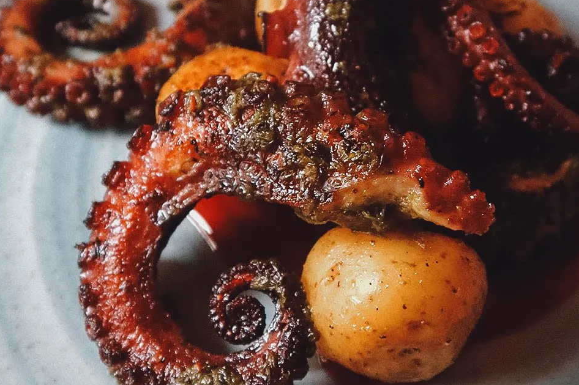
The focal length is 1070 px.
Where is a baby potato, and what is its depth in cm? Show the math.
Location: (393, 302)
Edge pixels: (305, 291), (481, 308)
Span in pixels = sqrt((481 - 305)^2 + (308 - 291)^2) = 177 px
Physical span: about 4.0 cm
Distance from the camera = focal length * physical span / span in pixels = 1070 * 4.0 / 177 = 24.2 cm
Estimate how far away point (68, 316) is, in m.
0.255
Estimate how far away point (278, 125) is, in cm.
23.5
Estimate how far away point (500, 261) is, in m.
0.277
